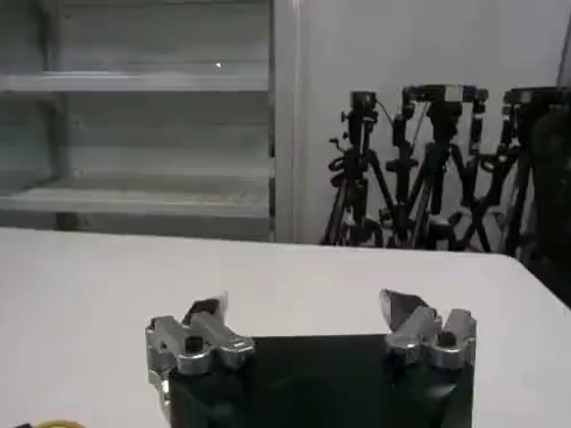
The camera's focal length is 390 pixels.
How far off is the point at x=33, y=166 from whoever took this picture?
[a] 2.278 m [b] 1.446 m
[b]
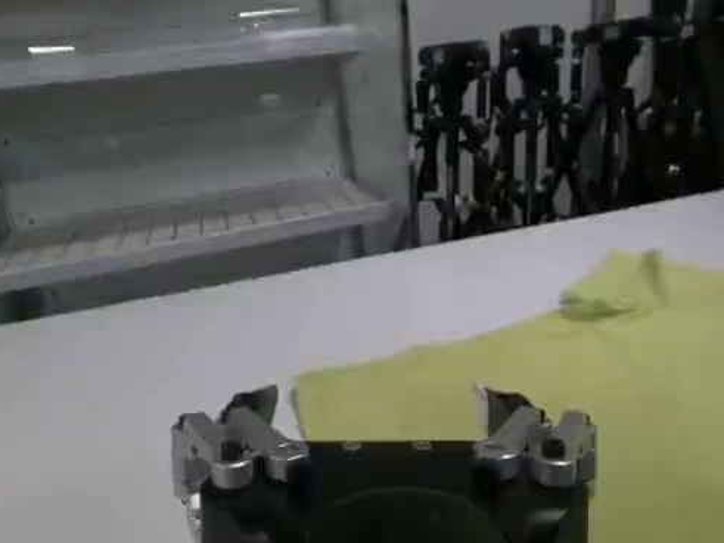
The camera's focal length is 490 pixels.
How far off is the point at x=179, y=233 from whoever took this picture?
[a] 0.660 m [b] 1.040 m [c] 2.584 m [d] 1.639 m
[b]
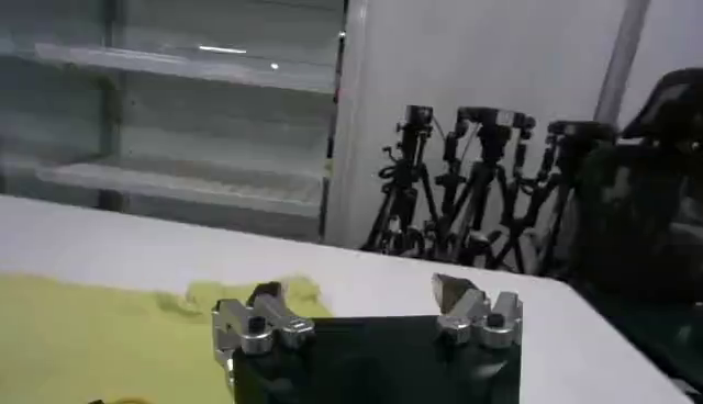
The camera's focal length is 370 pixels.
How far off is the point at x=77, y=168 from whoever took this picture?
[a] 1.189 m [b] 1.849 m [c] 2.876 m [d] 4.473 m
[a]
